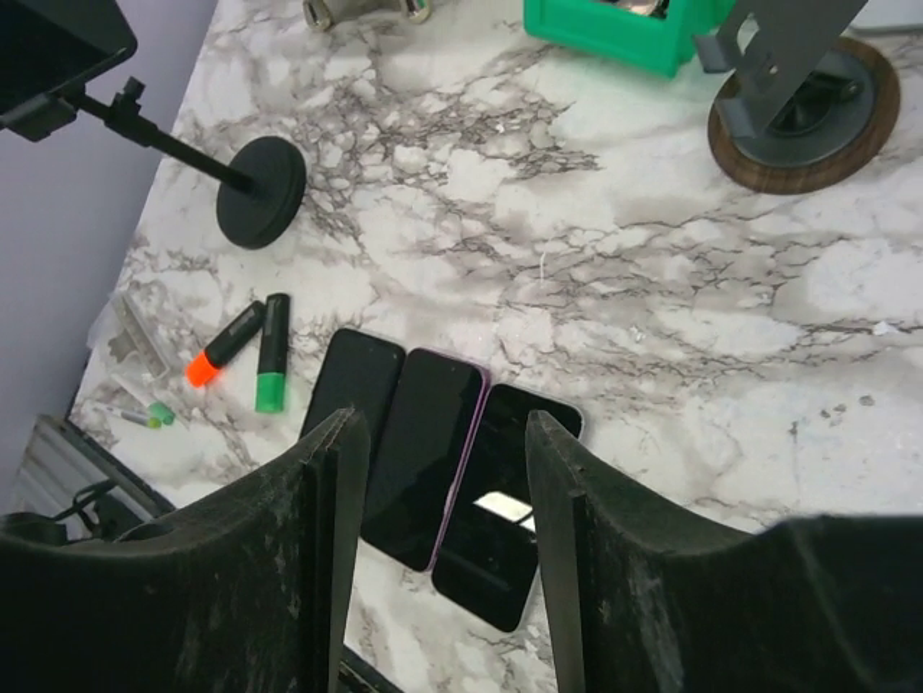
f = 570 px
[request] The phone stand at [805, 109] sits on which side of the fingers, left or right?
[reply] Horizontally, the phone stand at [805, 109] is offset from the gripper to the right.
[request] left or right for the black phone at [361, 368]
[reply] In this image, the black phone at [361, 368] sits on the gripper's left.
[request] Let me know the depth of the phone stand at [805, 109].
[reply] Relative to the camera, the phone stand at [805, 109] sits at a depth of 30.5 centimeters.
